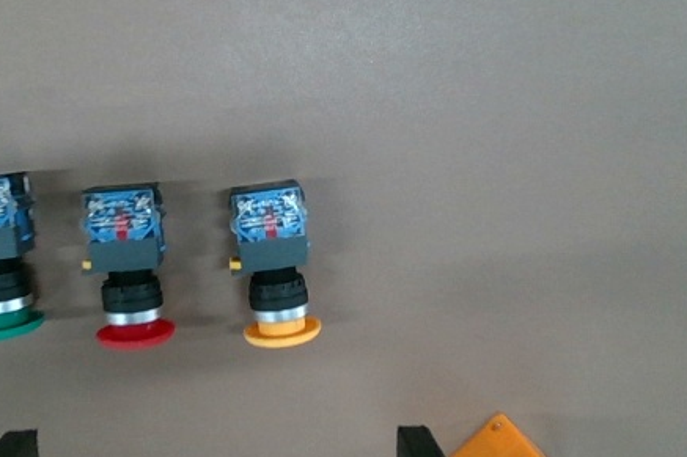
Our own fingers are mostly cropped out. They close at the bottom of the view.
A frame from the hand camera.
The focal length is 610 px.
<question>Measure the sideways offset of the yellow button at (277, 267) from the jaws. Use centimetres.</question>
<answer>right: 2.1</answer>
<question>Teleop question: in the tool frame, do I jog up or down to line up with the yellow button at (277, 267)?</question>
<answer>up</answer>
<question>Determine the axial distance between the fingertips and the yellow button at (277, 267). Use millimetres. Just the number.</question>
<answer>132</answer>
